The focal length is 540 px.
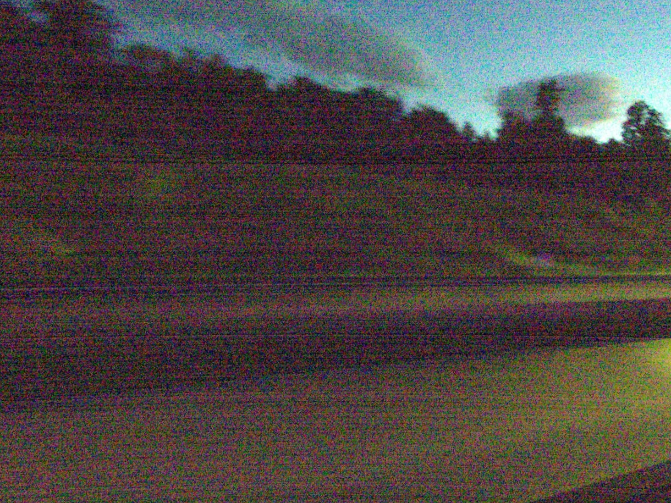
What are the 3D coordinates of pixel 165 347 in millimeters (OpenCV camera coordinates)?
(-1241, 674, 3993)

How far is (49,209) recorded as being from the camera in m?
24.4

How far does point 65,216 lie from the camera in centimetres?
2424

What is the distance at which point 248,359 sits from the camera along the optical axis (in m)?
3.92

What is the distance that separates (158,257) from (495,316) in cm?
1974

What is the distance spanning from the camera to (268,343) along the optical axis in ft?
14.3

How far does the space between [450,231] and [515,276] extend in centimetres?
863

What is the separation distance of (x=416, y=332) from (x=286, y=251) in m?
22.2

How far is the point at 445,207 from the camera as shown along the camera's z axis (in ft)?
123

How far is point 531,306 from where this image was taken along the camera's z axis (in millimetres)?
5950

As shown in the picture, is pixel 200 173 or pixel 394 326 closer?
pixel 394 326

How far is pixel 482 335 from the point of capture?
5.02m

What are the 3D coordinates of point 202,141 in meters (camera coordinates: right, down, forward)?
(-15.54, -12.37, 63.58)

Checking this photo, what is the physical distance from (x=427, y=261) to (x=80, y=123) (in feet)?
120

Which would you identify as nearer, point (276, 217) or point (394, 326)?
point (394, 326)

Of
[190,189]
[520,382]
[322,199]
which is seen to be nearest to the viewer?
[520,382]

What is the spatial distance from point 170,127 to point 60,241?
3725 centimetres

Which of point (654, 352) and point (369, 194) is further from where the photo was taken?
point (369, 194)

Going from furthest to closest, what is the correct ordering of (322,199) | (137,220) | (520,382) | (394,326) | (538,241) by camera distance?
(538,241) > (322,199) > (137,220) > (394,326) > (520,382)

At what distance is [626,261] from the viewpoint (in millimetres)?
39028

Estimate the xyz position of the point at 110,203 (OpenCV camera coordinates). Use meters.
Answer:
(-10.64, -2.18, 25.99)

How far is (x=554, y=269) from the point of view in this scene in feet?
101

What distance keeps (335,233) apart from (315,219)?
162 centimetres
